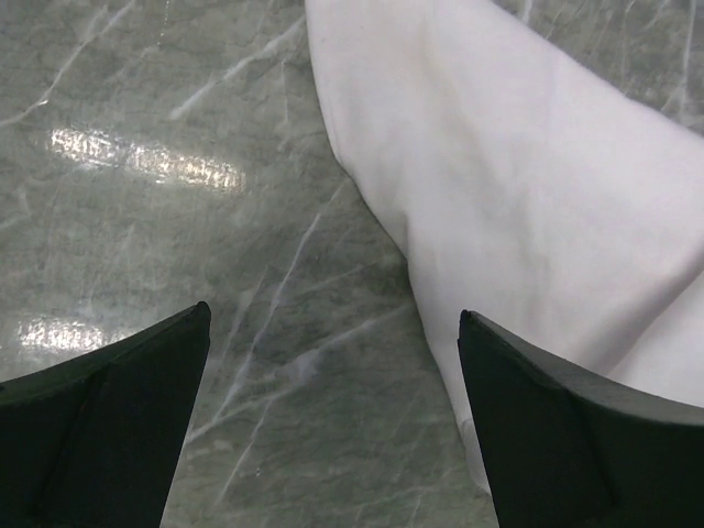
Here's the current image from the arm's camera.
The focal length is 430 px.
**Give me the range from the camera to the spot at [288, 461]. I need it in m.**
Roughly 0.219 m.

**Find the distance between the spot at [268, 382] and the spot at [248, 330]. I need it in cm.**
About 2.8 cm, straight-line.

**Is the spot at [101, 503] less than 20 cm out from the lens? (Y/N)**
Y.

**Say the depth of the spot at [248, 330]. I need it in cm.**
Maybe 20.7 cm.

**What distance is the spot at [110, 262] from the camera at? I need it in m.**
The camera is 0.189 m from the spot at [110, 262].

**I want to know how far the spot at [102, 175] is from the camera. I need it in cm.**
About 18.5 cm.

